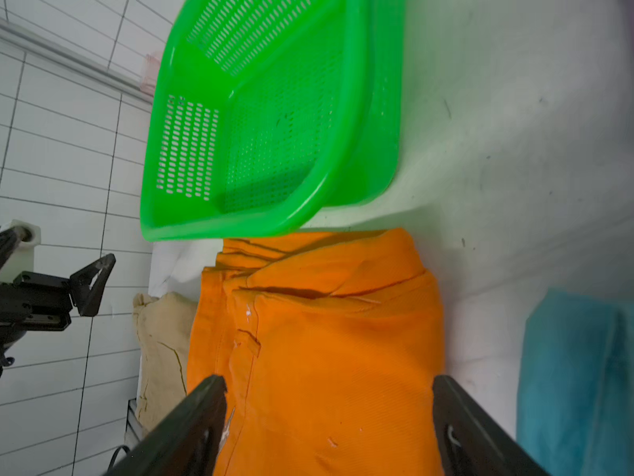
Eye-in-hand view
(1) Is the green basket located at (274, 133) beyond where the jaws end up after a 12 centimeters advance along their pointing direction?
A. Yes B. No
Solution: A.
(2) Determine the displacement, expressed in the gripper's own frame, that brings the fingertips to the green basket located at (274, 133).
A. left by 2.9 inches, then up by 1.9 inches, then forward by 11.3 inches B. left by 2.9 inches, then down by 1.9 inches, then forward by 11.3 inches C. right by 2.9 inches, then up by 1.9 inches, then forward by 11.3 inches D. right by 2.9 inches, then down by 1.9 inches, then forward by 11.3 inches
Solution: A.
